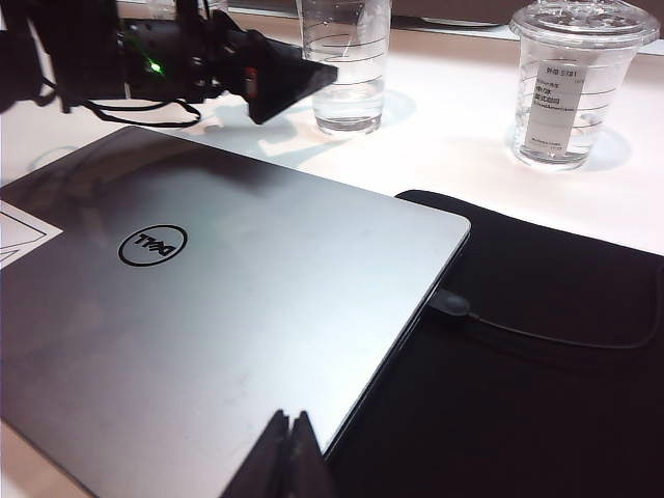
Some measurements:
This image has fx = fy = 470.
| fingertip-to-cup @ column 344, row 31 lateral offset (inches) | right: 0.3 |
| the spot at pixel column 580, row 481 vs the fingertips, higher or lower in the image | lower |
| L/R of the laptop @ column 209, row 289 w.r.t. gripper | left |
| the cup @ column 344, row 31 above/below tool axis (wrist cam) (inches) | up: 1.2 |
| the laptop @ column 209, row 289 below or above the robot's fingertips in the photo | above |
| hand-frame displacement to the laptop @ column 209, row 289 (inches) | left: 2.5, down: 2.9, forward: 5.7 |
